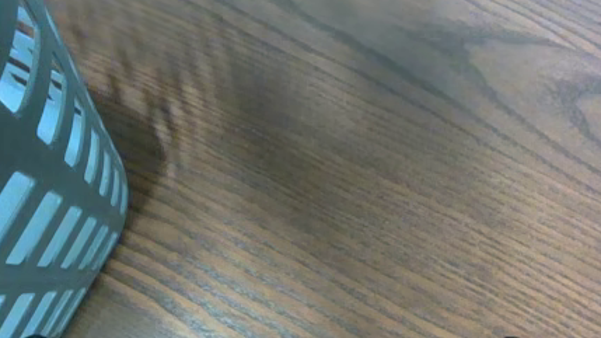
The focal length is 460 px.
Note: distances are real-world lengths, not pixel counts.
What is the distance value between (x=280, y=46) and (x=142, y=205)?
0.468 feet

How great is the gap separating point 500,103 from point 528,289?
0.125 meters

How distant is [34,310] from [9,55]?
109 millimetres

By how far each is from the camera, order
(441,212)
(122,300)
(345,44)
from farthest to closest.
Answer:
(345,44) > (441,212) > (122,300)

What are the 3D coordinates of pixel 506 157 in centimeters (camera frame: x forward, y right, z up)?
(31.2, 13.6, 0.7)

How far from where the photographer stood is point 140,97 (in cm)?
30.0

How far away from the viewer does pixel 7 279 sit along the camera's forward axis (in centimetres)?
12.7

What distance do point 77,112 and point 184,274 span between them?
5.76 inches

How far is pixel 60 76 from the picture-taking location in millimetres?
127

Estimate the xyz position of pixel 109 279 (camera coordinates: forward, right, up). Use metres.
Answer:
(0.265, -0.116, -0.067)

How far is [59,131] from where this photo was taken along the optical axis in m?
0.124

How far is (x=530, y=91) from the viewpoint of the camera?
1.075 feet

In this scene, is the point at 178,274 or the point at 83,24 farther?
the point at 83,24

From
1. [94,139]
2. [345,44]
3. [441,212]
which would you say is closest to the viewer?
[94,139]

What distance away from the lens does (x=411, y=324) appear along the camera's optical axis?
27.5 cm

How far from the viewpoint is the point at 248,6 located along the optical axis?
12.89 inches

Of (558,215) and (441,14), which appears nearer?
(558,215)

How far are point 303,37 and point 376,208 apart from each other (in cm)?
12.9

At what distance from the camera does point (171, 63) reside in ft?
1.015

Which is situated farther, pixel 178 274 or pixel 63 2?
pixel 63 2

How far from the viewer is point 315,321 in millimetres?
269

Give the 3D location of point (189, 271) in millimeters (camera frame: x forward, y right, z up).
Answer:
(271, -68, -63)

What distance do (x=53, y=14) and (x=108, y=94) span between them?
2.93 inches
